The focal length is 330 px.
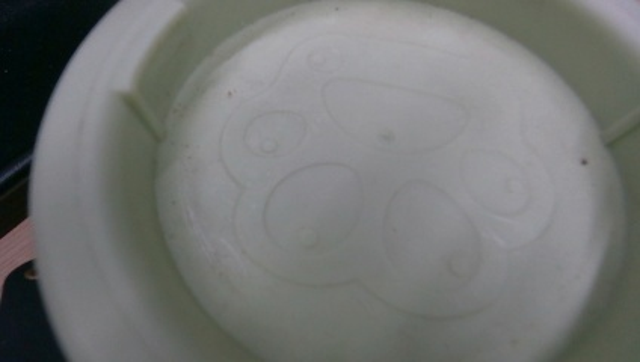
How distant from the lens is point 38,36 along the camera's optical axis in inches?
4.78

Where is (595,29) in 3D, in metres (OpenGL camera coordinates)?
(0.039, 0.021, -0.045)

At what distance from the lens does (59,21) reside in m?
0.125

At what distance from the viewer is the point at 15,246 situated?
101mm

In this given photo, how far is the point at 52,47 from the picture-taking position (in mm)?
119

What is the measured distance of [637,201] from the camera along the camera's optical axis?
4.0 centimetres

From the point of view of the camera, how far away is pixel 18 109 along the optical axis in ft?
0.347

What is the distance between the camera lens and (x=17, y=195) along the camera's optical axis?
0.321ft

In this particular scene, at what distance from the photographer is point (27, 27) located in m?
0.124

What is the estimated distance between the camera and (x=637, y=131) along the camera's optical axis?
0.042 m
